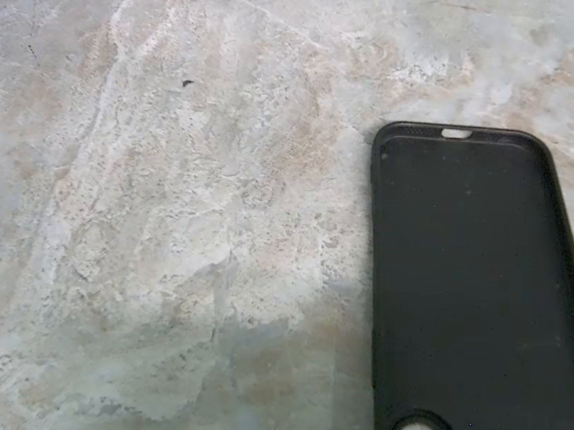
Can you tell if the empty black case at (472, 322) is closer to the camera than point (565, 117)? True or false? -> true
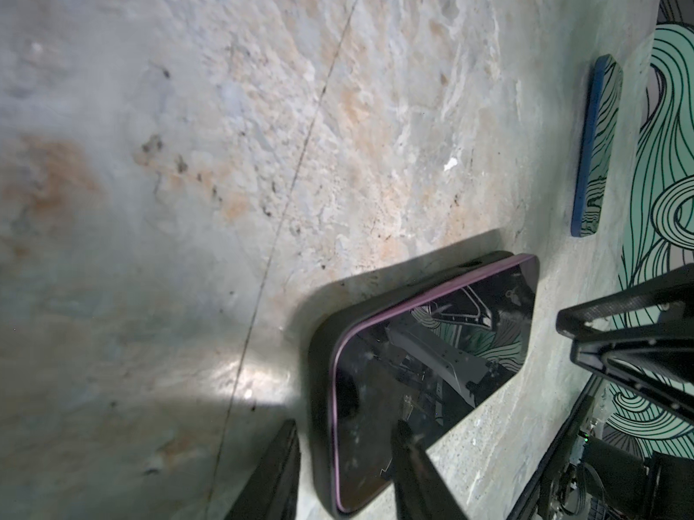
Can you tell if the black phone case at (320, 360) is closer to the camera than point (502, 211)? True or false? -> true
